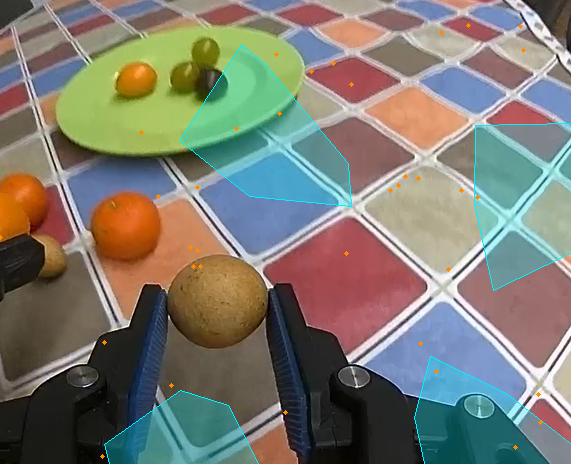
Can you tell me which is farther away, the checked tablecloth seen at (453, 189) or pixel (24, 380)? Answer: the checked tablecloth seen at (453, 189)
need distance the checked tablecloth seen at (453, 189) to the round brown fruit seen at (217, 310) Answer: approx. 20.7 centimetres
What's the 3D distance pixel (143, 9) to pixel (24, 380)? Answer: approx. 53.7 centimetres
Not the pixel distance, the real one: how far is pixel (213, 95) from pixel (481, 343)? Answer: approx. 26.4 centimetres
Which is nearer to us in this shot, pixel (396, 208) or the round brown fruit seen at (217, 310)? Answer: the round brown fruit seen at (217, 310)
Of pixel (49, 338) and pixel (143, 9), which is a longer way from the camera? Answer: pixel (143, 9)
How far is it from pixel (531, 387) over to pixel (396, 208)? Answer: approx. 13.3 centimetres
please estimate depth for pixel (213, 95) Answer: approx. 32.7 centimetres
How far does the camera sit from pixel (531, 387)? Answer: approx. 17.5 centimetres
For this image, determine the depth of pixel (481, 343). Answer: approx. 19.4 centimetres
